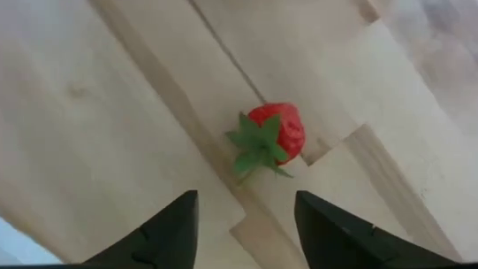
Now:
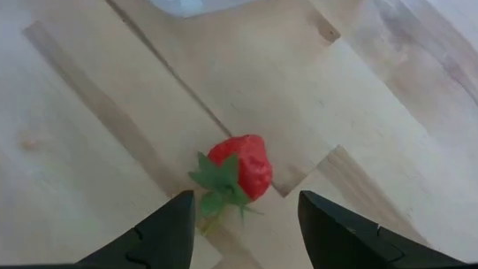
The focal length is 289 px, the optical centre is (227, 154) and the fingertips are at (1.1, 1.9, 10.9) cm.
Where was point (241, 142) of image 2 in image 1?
[279, 108]
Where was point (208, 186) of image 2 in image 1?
[244, 145]
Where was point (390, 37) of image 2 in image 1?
[426, 24]
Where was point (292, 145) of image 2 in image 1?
[322, 118]
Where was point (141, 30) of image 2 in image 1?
out of view
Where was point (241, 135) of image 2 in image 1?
[277, 102]
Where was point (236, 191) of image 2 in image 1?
[272, 151]
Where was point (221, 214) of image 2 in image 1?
[253, 173]
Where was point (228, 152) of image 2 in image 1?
[267, 115]
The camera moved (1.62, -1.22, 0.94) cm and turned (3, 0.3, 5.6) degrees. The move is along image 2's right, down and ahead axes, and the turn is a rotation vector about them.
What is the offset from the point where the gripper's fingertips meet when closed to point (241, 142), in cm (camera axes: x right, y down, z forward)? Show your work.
Match in image 1: (279, 108)
Lens distortion: small
With the camera's turn undone = (279, 108) rotated by (-3, -0.3, -5.6) degrees = (273, 119)
Parallax in x = 273 - 241 = 32 px
Pixels from centre = 273 - 227 = 46 px
Depth = (focal length · move right - pixels from centre · move ahead) / parallax = (289 · 1.62 - 46 · 0.94) / 32 = (468.18 - 43.24) / 32 = 424.94 / 32 = 13.3 cm
Right of the camera = (x - centre x) · depth / focal length = (241 - 227) · 13.3 / 289 = 0.6 cm
Down from the camera = (y - centre y) · depth / focal length = (142 - 154) · 13.3 / 289 = -0.6 cm
From the fingertips = (right, down, depth) - fingertips = (0.6, -0.6, 13.3) - (1.1, 1.9, 10.9) = (-0.5, -2.5, 2.4) cm
Between the fingers? no
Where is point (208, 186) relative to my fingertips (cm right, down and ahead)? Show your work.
Match in image 1: (244, 145)
Lens distortion: small
With the camera's turn undone = (244, 145) rotated by (-3, -0.3, -5.6) degrees = (242, 159)
Parallax in x = 242 - 208 = 34 px
Pixels from centre = 242 - 227 = 15 px
Depth = (focal length · move right - pixels from centre · move ahead) / parallax = (289 · 1.62 - 15 · 0.94) / 34 = (468.18 - 14.1) / 34 = 454.08 / 34 = 13.4 cm
Right of the camera = (x - centre x) · depth / focal length = (208 - 227) · 13.4 / 289 = -0.9 cm
Down from the camera = (y - centre y) · depth / focal length = (186 - 154) · 13.4 / 289 = 1.5 cm
From the fingertips = (right, down, depth) - fingertips = (-0.9, 1.5, 13.4) - (1.1, 1.9, 10.9) = (-2.0, -0.4, 2.5) cm
Between the fingers? no
